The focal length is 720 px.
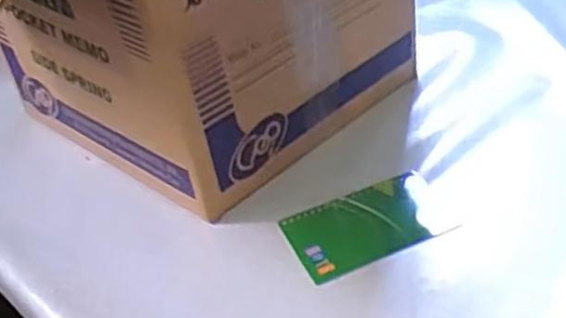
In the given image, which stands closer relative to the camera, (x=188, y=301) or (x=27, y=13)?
(x=188, y=301)

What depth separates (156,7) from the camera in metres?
0.495

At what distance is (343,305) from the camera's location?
1.688 ft

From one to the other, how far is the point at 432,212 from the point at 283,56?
0.172 m

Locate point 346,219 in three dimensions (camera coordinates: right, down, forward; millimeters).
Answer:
(51, 49, 574)

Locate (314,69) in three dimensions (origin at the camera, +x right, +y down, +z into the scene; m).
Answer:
(0.028, -0.074, 0.613)

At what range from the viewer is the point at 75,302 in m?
0.547

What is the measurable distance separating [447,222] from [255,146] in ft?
0.554

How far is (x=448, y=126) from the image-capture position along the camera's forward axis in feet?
2.186

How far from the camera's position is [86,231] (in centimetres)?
60.9

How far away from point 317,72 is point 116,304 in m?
0.247

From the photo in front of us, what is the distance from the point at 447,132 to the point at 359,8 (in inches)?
5.41

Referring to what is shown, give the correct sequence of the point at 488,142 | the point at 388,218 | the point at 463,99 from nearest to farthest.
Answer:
the point at 388,218, the point at 488,142, the point at 463,99

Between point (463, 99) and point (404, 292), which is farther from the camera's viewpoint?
point (463, 99)

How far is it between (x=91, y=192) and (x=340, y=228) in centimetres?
23.5

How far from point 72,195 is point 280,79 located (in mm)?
218

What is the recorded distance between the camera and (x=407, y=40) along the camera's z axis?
0.695 metres

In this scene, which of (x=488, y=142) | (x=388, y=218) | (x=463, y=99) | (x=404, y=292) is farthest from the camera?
(x=463, y=99)

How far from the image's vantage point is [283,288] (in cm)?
53.3

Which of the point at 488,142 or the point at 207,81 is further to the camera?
the point at 488,142

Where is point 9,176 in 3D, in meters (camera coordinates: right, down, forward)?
(-0.248, 0.018, 0.694)

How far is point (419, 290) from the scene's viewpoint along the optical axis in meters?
0.507

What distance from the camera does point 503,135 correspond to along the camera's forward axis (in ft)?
2.078
